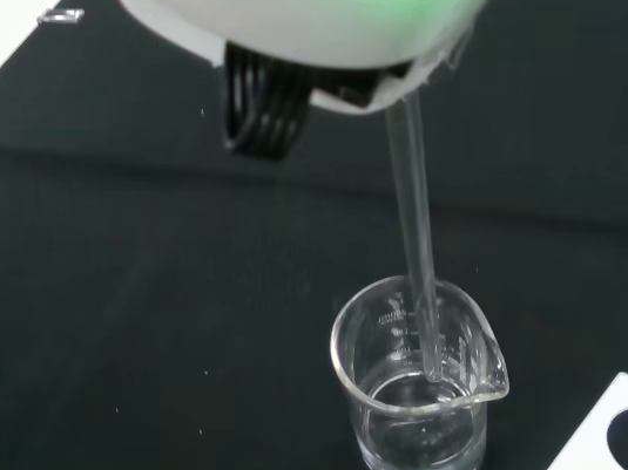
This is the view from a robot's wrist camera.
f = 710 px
### closest to cam between point (x=582, y=399) and point (x=493, y=104)?
point (x=582, y=399)

### How long would a straight line from point (x=17, y=121) to point (x=211, y=429) be (meters)? Number only.
0.347

### Estimate the distance between the camera and point (x=58, y=100). Answer in meters. Number only.
0.613

### Can you tell how far point (x=211, y=429) is from the camera (meters)? Number only.
0.395

### What's the camera's distance to point (x=114, y=59) (meters)? Number only.
0.640

